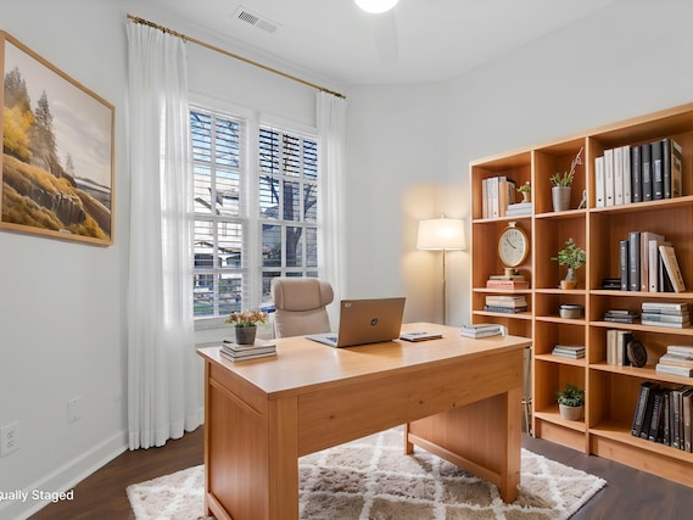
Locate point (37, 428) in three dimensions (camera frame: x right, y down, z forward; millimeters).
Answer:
(-1478, 803, 1997)

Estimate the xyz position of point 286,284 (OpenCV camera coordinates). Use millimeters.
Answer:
(-384, 157, 2669)

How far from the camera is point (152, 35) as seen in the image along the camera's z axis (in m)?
2.71

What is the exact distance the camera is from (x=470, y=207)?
3447mm

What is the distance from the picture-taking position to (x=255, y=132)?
3364 mm

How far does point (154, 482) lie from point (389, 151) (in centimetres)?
319

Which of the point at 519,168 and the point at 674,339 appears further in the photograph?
the point at 519,168

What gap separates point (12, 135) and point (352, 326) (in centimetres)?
174

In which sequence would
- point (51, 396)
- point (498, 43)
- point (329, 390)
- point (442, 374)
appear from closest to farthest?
point (329, 390) < point (442, 374) < point (51, 396) < point (498, 43)

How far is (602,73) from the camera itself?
2807mm

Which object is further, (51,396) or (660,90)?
(660,90)

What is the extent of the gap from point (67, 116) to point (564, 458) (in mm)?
3415

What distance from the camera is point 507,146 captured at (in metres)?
3.43

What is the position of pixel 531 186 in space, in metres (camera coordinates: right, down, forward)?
(1.30, -0.51, 2.88)

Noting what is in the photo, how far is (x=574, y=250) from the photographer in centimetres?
272

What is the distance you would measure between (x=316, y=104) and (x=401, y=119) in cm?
85

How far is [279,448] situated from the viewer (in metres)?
1.32

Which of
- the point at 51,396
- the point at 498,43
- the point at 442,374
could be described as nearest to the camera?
the point at 442,374

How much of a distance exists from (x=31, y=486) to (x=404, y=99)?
12.7 feet

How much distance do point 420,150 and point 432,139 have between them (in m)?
0.16

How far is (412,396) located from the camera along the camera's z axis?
168cm

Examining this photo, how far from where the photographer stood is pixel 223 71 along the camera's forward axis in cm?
317
